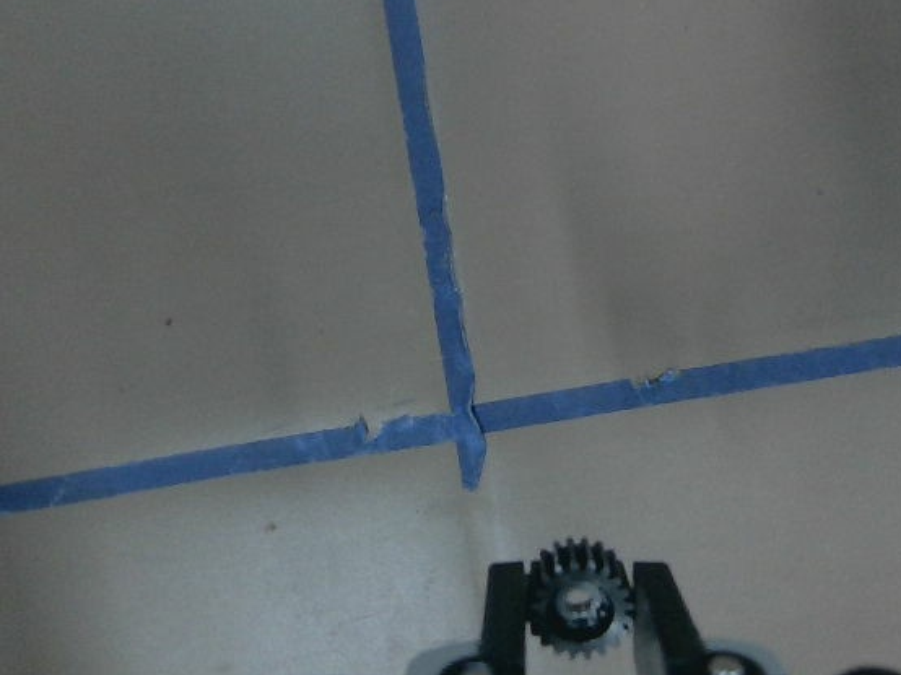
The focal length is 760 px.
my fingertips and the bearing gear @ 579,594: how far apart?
0.003 m
